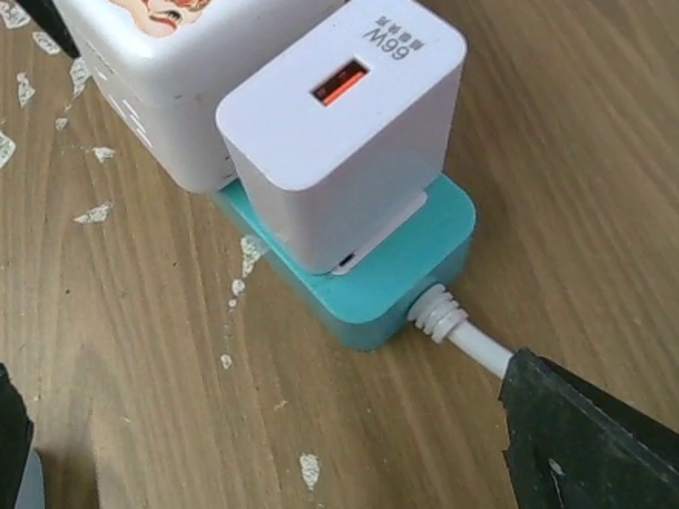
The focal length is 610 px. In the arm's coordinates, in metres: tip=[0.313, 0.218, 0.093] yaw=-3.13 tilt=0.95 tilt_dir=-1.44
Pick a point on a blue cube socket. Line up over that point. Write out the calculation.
Blue cube socket: pixel (363, 303)
Where the gripper would land: (313, 441)
Offset right in the image ≈ 0.016 m
Offset up in the image ≈ 0.030 m
Image right, in the arm's axes = (cos(yaw), sin(yaw)) = (cos(-3.13), sin(-3.13)) = (-1.000, -0.012)
Image up, in the arm's axes = (-sin(yaw), cos(yaw)) = (0.012, -1.000)
Move = offset right × image right + offset up × image up = 0.016 × (-1.000, -0.012) + 0.030 × (0.012, -1.000) = (-0.016, -0.030) m
Target = tip + move = (0.313, 0.218) + (-0.016, -0.030) = (0.297, 0.188) m
Length of the move = √((-0.016)² + (-0.030)²) = 0.034 m
Lined up before moving (within 0.02 m)? 0.034 ≥ 0.02, so no
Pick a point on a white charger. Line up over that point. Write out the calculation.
White charger: pixel (337, 131)
Where the gripper would land: (313, 441)
Offset right in the image ≈ 0.014 m
Offset up in the image ≈ 0.048 m
Image right, in the arm's axes = (cos(yaw), sin(yaw)) = (cos(-3.13), sin(-3.13)) = (-1.000, -0.012)
Image up, in the arm's axes = (-sin(yaw), cos(yaw)) = (0.012, -1.000)
Move = offset right × image right + offset up × image up = 0.014 × (-1.000, -0.012) + 0.048 × (0.012, -1.000) = (-0.013, -0.048) m
Target = tip + move = (0.313, 0.218) + (-0.013, -0.048) = (0.300, 0.170) m
Length of the move = √((-0.013)² + (-0.048)²) = 0.050 m
Lined up before moving (within 0.02 m)? 0.050 ≥ 0.02, so no
